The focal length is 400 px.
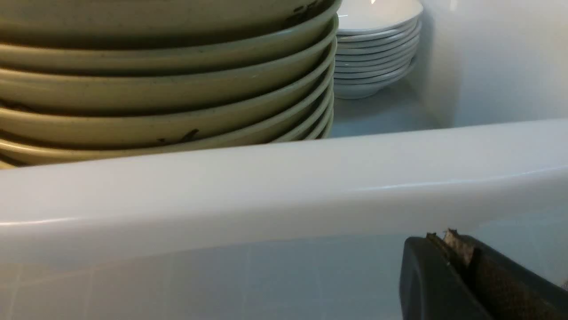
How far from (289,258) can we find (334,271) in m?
0.031

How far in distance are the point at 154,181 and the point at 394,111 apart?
326 mm

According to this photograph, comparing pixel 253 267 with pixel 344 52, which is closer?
pixel 253 267

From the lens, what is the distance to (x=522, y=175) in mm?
122

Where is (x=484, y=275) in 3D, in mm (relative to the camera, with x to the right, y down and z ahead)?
(47, 26, 95)

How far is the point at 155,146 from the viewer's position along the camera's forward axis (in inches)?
6.15

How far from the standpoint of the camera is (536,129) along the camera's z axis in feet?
0.443

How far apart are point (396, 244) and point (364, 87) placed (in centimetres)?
17.8

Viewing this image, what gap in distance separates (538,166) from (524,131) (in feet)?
0.048

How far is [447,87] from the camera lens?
0.358 m

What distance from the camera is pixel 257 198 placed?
115mm

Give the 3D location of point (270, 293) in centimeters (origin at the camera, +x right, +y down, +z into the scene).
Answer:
(-1.0, 7.9, 24.8)

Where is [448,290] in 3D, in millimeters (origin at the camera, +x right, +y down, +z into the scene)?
(36, 28, 90)

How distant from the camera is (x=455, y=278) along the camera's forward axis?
94 millimetres

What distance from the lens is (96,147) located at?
154 millimetres

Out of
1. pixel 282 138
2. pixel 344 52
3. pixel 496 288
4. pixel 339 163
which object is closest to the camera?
pixel 496 288

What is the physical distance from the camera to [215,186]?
0.388 ft

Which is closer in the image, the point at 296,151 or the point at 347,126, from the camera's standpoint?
the point at 296,151

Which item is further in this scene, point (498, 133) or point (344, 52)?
point (344, 52)

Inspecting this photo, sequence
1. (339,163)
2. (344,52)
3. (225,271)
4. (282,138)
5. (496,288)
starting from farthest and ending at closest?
(344,52)
(225,271)
(282,138)
(339,163)
(496,288)

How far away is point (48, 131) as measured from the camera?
14.7cm

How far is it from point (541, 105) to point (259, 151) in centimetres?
20.6

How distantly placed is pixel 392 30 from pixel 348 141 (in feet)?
0.887
